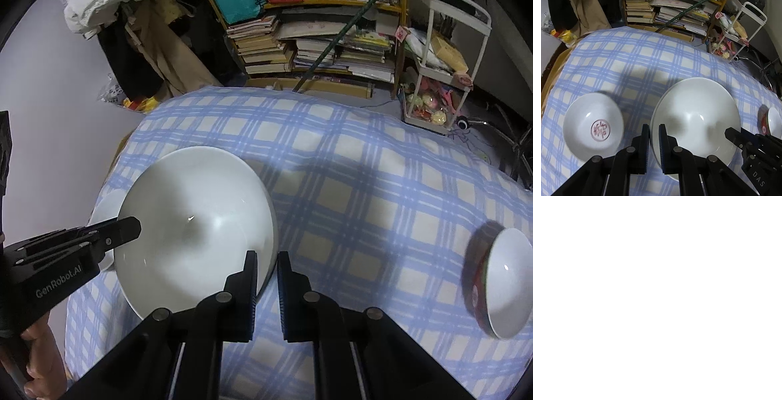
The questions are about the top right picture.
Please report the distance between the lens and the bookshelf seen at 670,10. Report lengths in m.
The bookshelf seen at 670,10 sits about 0.630 m away.

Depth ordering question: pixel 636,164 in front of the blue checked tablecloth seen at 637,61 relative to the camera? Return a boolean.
true

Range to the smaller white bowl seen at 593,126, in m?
Estimated at 0.185 m.

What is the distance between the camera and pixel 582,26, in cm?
Roughly 57.7 cm.

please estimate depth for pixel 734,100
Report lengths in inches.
About 9.8 in.

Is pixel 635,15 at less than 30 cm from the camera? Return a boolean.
false

